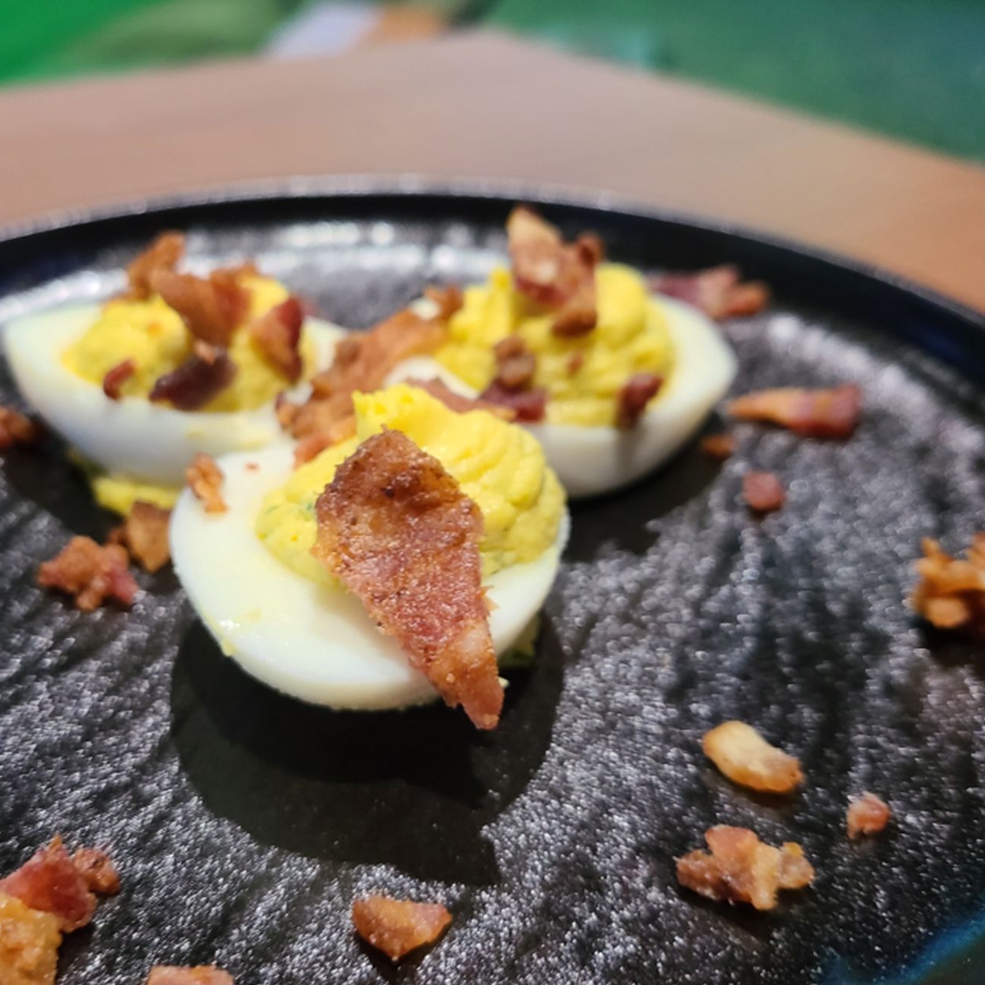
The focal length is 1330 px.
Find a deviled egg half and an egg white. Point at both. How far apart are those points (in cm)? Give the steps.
Deviled egg half: pixel (318, 607), depth ≈ 15.5 cm
Egg white: pixel (308, 610), depth ≈ 15.5 cm
Offset across the image ≈ 0.1 cm
Depth offset = 15.5 − 15.5 = 0.0 cm
Straight-line distance = √(offset across the image² + depth offset²) = √(0.1² + 0.0²) = 0.1 cm
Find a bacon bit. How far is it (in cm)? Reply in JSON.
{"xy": [415, 565], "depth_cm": 15.0}
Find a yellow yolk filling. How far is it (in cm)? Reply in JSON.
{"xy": [462, 455], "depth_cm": 16.1}
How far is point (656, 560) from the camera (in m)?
0.19
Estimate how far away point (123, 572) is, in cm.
17.9
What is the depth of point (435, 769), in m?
0.15
